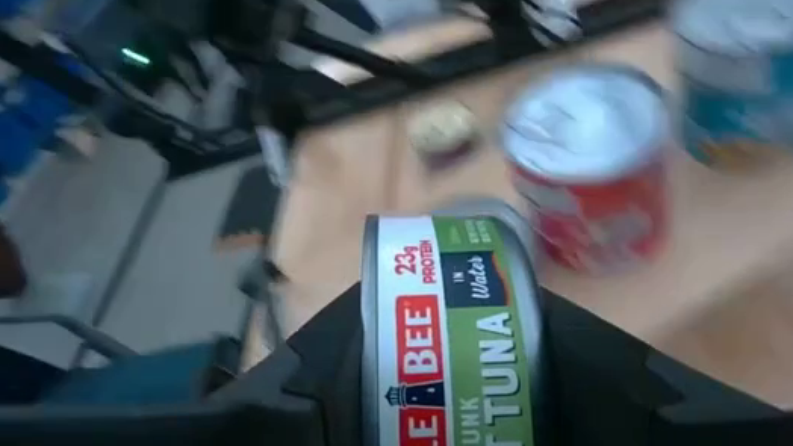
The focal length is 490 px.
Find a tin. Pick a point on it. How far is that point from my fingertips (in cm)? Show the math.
Where the fingertips would meet: pixel (458, 302), depth ~ 10.9 cm
Tin: pixel (586, 120), depth ~ 25.1 cm
Ahead = object depth - fingertip depth = 25.1 - 10.9 = 14.2 cm
Right of the fingertips ~ 8.0 cm
Down from the fingertips ~ -6.9 cm
Distance = sqrt(ahead**2 + right**2 + down**2) = sqrt(14.2**2 + 8.0**2 + (-6.9)**2) = 17.7 cm
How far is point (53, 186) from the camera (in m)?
3.338
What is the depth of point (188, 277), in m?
2.150
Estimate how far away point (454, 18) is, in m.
0.797
